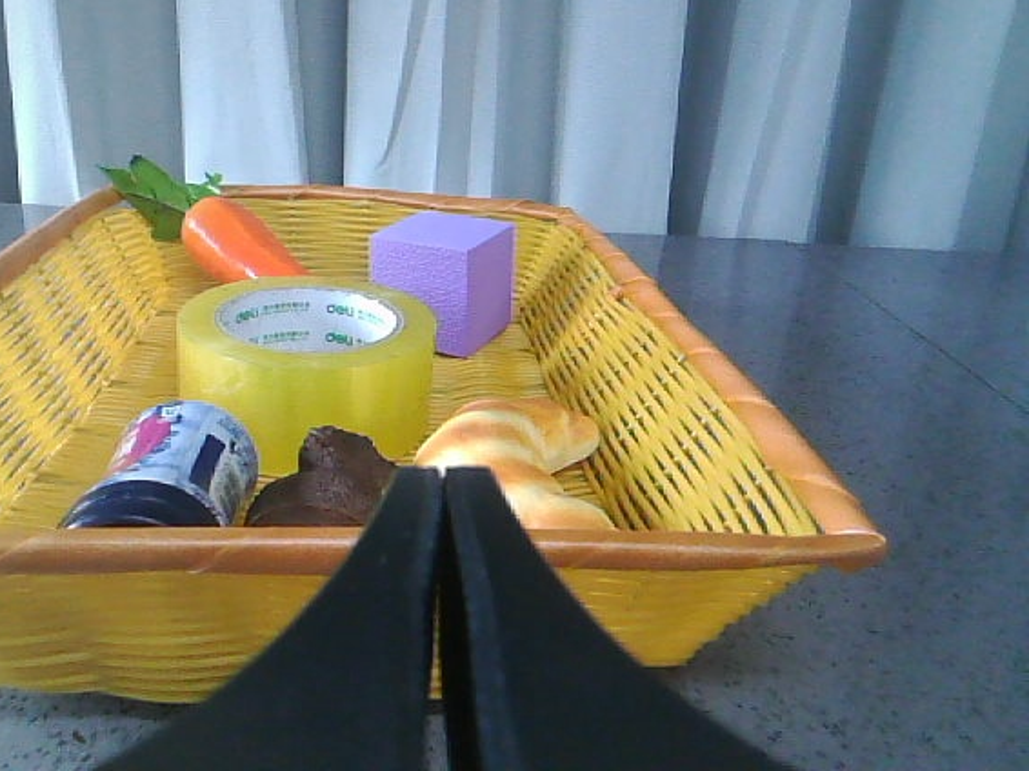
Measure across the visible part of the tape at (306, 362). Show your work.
Actual size ≈ 10.4 cm
Edge pixels: (179, 381), (432, 371)
Apparent size = sqrt((432 - 179)^2 + (381 - 371)^2) = 253 px
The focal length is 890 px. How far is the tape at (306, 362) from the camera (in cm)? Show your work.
Depth = focal length * actual size / apparent size = 890 * 10.4 / 253 = 36.6 cm
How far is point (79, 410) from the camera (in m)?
0.386
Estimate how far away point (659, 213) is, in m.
0.761
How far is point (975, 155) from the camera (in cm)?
74.3
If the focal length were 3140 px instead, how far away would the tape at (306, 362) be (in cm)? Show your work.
Depth = focal length * actual size / apparent size = 3140 * 10.4 / 253 = 129.1 cm
